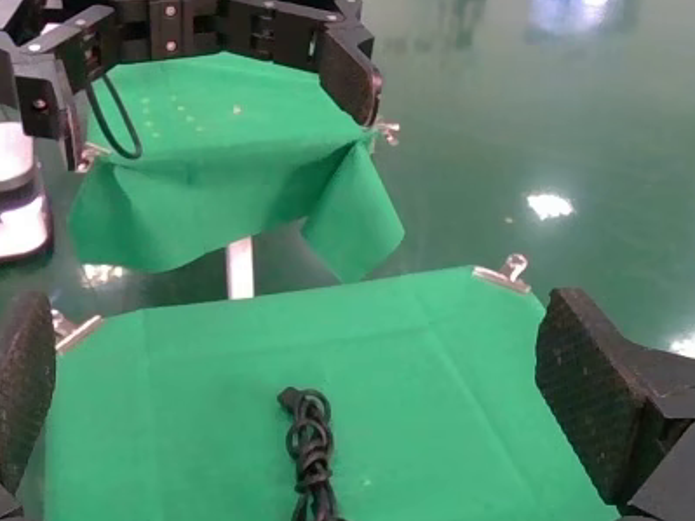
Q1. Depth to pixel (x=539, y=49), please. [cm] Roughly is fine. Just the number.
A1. 322

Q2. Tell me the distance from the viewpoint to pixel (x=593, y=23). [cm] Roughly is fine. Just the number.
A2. 350

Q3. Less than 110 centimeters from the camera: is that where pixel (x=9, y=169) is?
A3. No.

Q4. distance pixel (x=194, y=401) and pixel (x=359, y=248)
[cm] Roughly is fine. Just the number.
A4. 71

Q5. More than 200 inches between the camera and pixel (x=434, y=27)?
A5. No.

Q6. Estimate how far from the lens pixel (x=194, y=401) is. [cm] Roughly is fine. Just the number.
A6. 78

